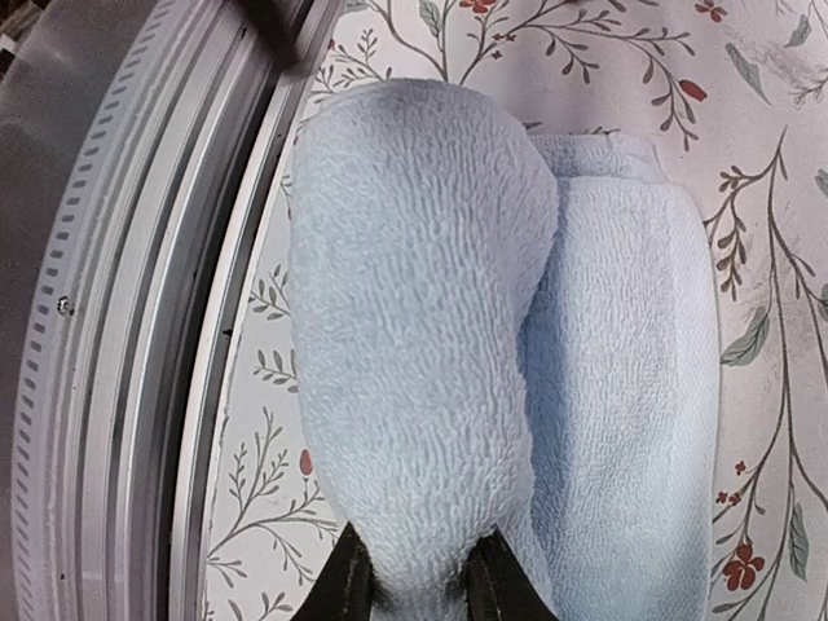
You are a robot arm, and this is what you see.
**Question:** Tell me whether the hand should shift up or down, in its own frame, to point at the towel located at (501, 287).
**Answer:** up

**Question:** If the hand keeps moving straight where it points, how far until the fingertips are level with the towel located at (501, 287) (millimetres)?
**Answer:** 15

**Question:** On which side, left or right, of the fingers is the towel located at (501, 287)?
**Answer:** right

